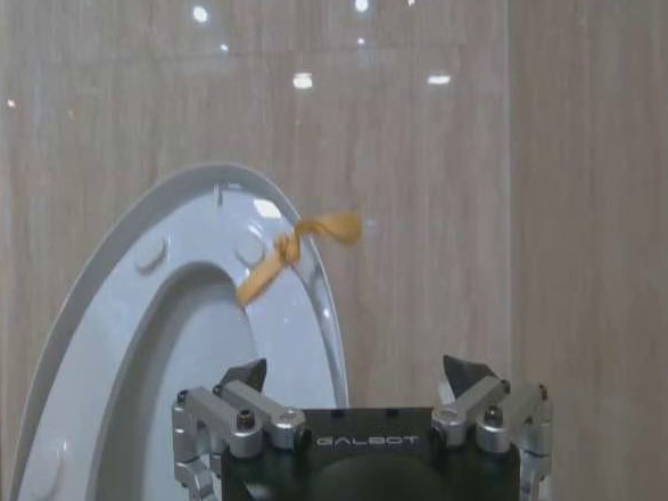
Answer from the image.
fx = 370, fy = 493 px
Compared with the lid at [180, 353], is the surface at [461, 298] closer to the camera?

No

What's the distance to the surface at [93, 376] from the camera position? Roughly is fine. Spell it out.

Seventeen inches

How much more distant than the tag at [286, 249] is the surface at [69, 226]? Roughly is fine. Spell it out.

Thirteen inches

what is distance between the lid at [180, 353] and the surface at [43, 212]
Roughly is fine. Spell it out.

Twenty-one inches

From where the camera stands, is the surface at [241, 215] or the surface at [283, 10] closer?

The surface at [241, 215]

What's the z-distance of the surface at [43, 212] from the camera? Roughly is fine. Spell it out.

Thirty inches

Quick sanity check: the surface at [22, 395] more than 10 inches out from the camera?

Yes

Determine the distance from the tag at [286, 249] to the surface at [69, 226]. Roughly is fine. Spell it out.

Twenty-four inches

